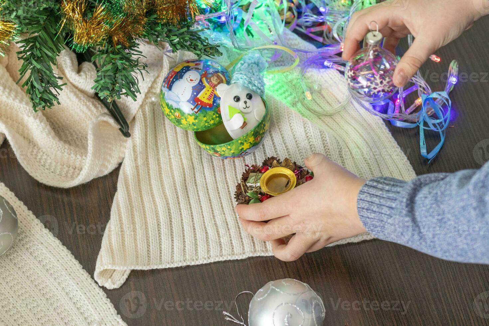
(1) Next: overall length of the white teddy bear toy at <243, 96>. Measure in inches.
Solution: 4.4 inches
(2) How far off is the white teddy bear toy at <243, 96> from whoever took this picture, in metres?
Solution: 0.750 metres
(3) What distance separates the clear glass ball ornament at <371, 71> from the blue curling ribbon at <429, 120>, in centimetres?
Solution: 14.8 centimetres
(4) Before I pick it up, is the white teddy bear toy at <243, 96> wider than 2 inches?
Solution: yep
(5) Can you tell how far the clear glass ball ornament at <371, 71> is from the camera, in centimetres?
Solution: 71.2 centimetres
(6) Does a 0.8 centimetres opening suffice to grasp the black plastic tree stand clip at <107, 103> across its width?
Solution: nope
